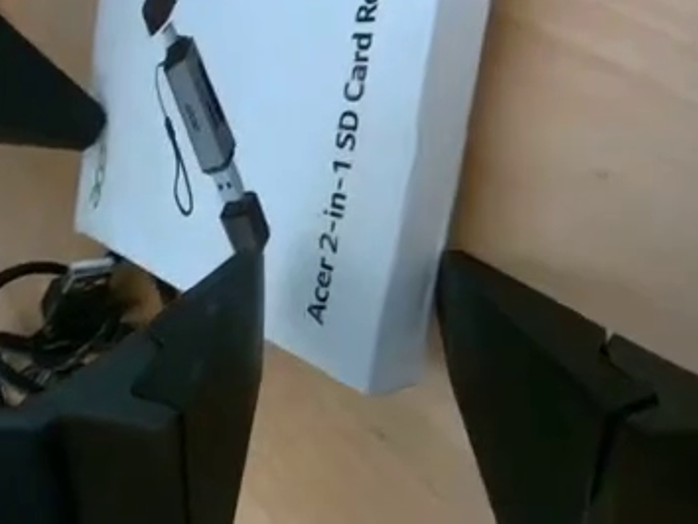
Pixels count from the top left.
How much reach is still needed along the approach axis to get level with the white printed packet at (294, 50)? approximately 1.5 cm
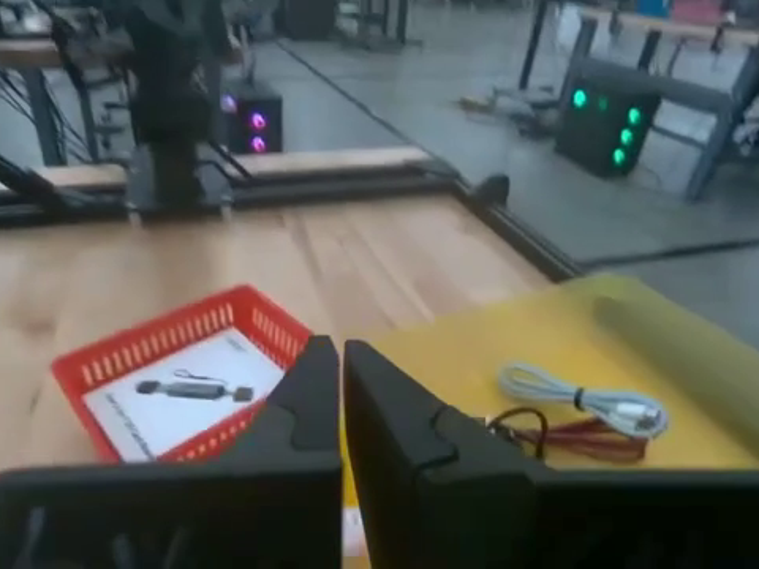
How much reach is still needed along the approach axis to get level with the white printed packet at (182, 392)? approximately 19.7 cm
